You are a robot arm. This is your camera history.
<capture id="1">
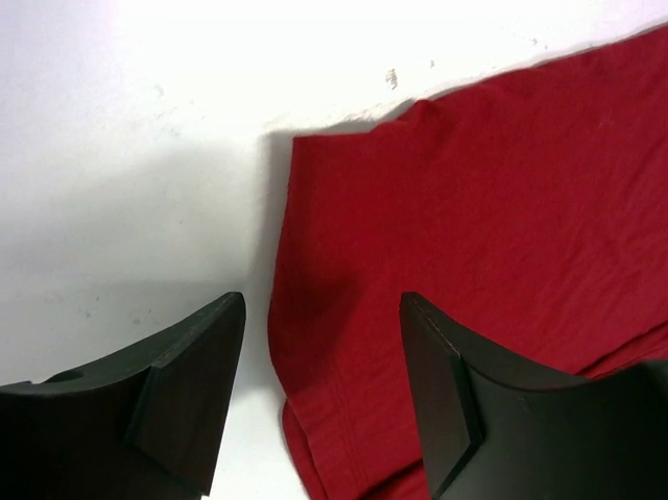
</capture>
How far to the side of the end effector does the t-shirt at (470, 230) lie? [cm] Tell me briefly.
6.7cm to the right.

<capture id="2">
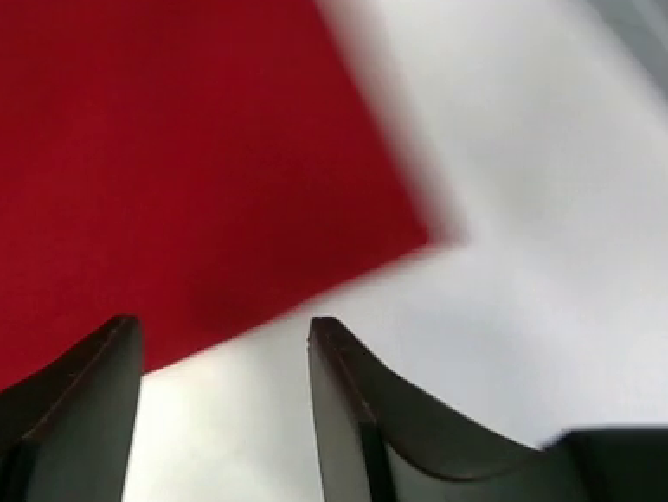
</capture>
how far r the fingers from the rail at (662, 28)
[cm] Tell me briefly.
Close to 14.3cm.

